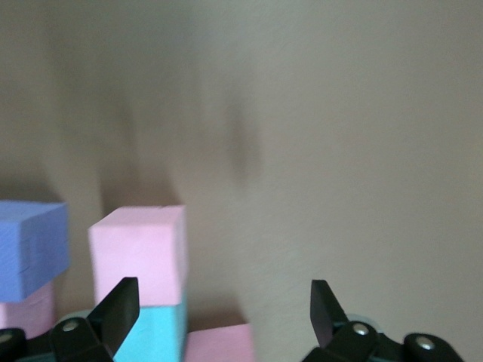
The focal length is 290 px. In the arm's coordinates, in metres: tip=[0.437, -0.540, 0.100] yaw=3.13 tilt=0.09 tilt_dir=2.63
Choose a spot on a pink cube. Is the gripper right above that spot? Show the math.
Pink cube: at (139, 253)
Spot straight below the gripper: (223, 236)
Gap right in the picture ≈ -0.059 m
Gap up in the picture ≈ 0.009 m (measured in the arm's xy plane; from this camera angle, the point appears below the landing spot)
Picture right, in the arm's axes = (cos(yaw), sin(yaw)) = (cos(3.13), sin(3.13)) = (-1.000, 0.012)
Picture up, in the arm's axes = (-sin(yaw), cos(yaw)) = (-0.012, -1.000)
Move = gap right · picture right + gap up · picture up = -0.059 · (-1.000, 0.012) + 0.009 · (-0.012, -1.000) = (0.059, -0.010) m
Goal = tip + move = (0.437, -0.540) + (0.059, -0.010) = (0.496, -0.550) m
Length of the move = √(0.059² + (-0.010)²) = 0.060 m
Lined up (within 0.02 m)? 0.060 ≥ 0.02, so no
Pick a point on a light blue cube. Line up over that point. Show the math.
Light blue cube: at (155, 332)
Spot straight below the gripper: (223, 236)
Gap right in the picture ≈ -0.053 m
Gap up in the picture ≈ -0.052 m
Picture right, in the arm's axes = (cos(yaw), sin(yaw)) = (cos(3.13), sin(3.13)) = (-1.000, 0.012)
Picture up, in the arm's axes = (-sin(yaw), cos(yaw)) = (-0.012, -1.000)
Move = gap right · picture right + gap up · picture up = -0.053 · (-1.000, 0.012) + (-0.052) · (-0.012, -1.000) = (0.054, 0.051) m
Goal = tip + move = (0.437, -0.540) + (0.054, 0.051) = (0.491, -0.489) m
Length of the move = √(0.054² + 0.051²) = 0.074 m
Already lined up (within 0.02 m)? 0.074 ≥ 0.02, so no
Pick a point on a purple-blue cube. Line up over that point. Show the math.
Purple-blue cube: at (30, 250)
Spot straight below the gripper: (223, 236)
Gap right in the picture ≈ -0.141 m
Gap up in the picture ≈ 0.012 m (measured in the arm's xy plane; from this camera angle, the point appears below the landing spot)
Picture right, in the arm's axes = (cos(yaw), sin(yaw)) = (cos(3.13), sin(3.13)) = (-1.000, 0.012)
Picture up, in the arm's axes = (-sin(yaw), cos(yaw)) = (-0.012, -1.000)
Move = gap right · picture right + gap up · picture up = -0.141 · (-1.000, 0.012) + 0.012 · (-0.012, -1.000) = (0.141, -0.014) m
Goal = tip + move = (0.437, -0.540) + (0.141, -0.014) = (0.578, -0.554) m
Length of the move = √(0.141² + (-0.014)²) = 0.142 m
Already lined up (within 0.02 m)? 0.142 ≥ 0.02, so no
